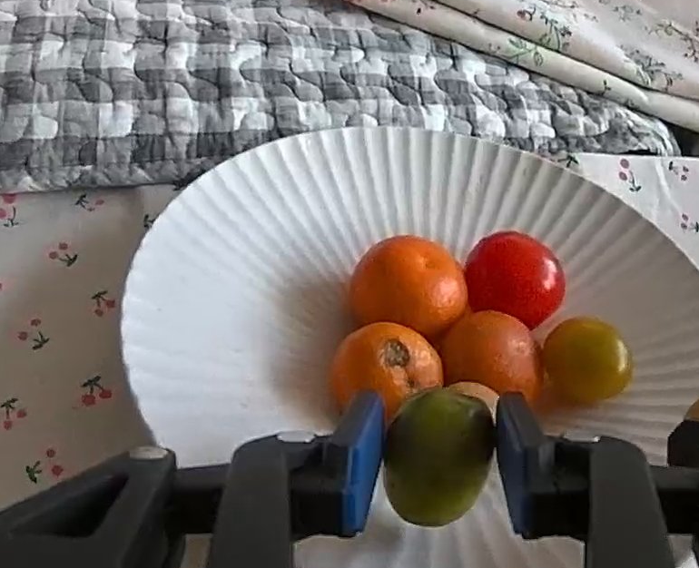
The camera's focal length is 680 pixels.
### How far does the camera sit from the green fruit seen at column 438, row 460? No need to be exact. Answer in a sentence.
Seen from the camera, the green fruit seen at column 438, row 460 lies at a depth of 6 inches.

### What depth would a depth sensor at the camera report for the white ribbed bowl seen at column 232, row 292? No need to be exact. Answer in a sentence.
Along the camera's viewing axis, the white ribbed bowl seen at column 232, row 292 is 9 inches out.

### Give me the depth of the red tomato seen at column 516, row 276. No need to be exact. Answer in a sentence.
Seen from the camera, the red tomato seen at column 516, row 276 lies at a depth of 9 inches.

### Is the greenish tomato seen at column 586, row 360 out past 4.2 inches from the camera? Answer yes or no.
yes

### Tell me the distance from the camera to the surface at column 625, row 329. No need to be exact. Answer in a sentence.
The range from the camera to the surface at column 625, row 329 is 10 inches.

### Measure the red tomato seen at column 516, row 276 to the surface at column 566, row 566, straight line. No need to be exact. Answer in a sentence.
distance from the red tomato seen at column 516, row 276 to the surface at column 566, row 566 is roughly 4 inches

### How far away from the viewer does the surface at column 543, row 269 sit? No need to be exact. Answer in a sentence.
The surface at column 543, row 269 sits 9 inches from the camera.

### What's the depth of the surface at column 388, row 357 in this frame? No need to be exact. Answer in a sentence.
From the viewpoint of this photo, the surface at column 388, row 357 is 8 inches away.

